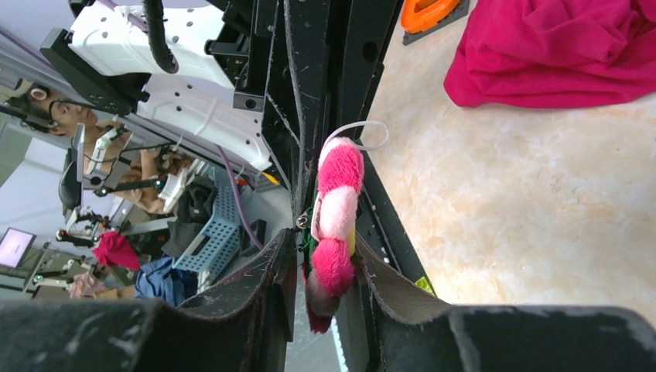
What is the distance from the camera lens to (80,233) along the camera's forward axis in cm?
265.0

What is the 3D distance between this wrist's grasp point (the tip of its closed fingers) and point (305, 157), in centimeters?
3.5

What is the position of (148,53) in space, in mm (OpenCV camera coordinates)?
(-178, -134, 328)

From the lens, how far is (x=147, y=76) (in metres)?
0.415

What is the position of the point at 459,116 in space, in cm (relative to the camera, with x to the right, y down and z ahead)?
(18.2, -10.0, 46.4)

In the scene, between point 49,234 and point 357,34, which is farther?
point 49,234

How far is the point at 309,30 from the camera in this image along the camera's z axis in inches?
5.53

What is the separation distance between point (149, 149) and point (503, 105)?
2.481ft

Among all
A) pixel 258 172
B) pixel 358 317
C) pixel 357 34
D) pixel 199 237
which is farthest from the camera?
pixel 258 172

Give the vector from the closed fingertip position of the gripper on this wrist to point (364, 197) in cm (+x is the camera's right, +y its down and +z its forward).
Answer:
(6.4, -0.6, 40.4)

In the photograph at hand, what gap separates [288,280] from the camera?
11.3 centimetres

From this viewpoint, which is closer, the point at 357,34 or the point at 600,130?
the point at 357,34

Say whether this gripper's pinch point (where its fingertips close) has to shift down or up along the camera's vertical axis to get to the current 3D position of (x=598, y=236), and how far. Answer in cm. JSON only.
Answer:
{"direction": "down", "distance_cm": 2.2}

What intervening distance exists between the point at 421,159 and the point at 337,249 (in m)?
0.413

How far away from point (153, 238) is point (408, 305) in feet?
10.785

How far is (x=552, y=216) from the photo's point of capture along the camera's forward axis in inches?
12.70

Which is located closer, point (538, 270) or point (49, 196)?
point (538, 270)

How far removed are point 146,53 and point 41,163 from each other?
371.5 cm

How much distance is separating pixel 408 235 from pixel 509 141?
6.79 inches

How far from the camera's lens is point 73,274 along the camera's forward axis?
2.833 m

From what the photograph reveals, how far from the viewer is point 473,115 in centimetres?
44.4

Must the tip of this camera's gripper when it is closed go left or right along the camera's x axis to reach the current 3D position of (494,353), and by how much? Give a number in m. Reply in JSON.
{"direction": "right", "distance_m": 0.019}

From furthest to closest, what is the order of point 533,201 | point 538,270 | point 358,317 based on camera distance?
1. point 533,201
2. point 538,270
3. point 358,317

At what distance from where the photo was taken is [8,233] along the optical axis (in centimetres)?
294.1

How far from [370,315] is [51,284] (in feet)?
11.760

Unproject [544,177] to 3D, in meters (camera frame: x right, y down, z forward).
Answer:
(0.224, -0.012, 0.343)

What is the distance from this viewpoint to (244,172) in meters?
0.915
